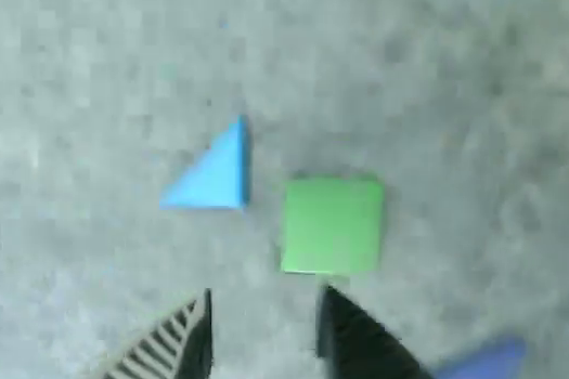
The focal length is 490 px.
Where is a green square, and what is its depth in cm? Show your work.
Position in the image: (332, 230)
Endpoints: (283, 223), (380, 228)
Span in pixels = √((380 - 283)² + (228 - 223)²) = 97 px
Real span ≈ 3.7 cm
Depth = focal length · real span / span in pixels = 490 · 3.7 / 97 = 18.7 cm
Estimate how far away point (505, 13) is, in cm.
16.7
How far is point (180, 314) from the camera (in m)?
0.114
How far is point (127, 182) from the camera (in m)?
0.201
